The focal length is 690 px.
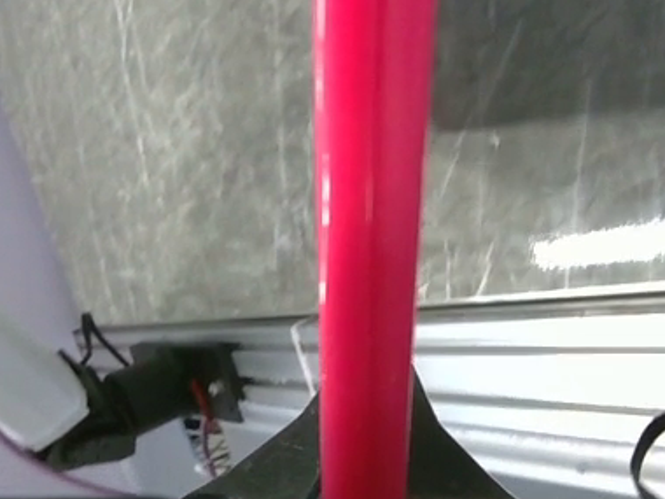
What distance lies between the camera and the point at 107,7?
0.567 meters

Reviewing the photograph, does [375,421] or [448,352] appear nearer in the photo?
[375,421]

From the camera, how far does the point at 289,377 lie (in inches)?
20.25

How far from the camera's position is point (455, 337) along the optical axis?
363 millimetres

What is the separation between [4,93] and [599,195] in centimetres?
74.2

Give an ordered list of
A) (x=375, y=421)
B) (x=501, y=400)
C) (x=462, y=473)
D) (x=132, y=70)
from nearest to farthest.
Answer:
(x=375, y=421) → (x=462, y=473) → (x=501, y=400) → (x=132, y=70)

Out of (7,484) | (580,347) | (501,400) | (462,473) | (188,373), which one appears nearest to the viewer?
(462,473)

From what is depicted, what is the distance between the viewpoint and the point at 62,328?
2.881 feet

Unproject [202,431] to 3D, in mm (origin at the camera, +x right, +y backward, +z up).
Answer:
(-123, -660, -174)

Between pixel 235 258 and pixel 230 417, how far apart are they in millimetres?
151

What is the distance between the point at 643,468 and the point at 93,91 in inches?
21.33

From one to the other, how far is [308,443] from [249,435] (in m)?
0.517

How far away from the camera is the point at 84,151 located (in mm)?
695

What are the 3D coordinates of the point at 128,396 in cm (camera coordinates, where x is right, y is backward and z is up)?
(-17.2, -59.6, -12.5)

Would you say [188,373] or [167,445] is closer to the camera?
[188,373]

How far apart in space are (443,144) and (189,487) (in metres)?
0.554

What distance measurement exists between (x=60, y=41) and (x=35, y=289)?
33.5 centimetres

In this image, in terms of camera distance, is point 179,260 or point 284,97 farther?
point 179,260

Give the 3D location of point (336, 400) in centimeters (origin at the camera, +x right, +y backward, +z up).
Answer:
(0.0, -6.0, -1.3)

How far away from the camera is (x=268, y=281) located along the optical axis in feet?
1.642

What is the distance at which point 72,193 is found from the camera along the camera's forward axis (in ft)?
2.466

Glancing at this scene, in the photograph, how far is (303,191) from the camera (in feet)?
1.432

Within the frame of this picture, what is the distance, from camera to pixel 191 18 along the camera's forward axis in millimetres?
479
